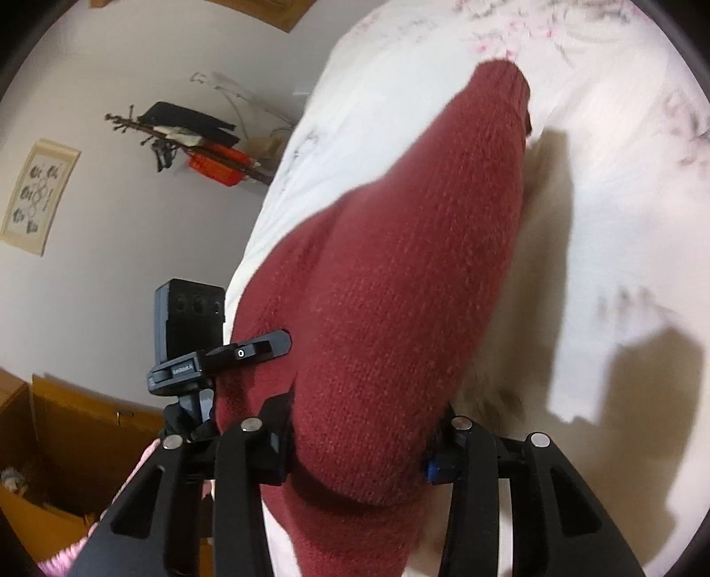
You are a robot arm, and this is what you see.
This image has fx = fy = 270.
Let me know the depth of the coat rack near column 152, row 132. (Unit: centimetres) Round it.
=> 124 cm
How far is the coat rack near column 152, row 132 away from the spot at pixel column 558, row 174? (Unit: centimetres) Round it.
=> 220 cm
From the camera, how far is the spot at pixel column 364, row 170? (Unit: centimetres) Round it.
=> 36 cm
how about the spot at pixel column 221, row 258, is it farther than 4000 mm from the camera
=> No
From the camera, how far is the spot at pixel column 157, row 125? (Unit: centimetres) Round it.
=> 123 cm
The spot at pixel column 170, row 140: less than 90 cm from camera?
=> No
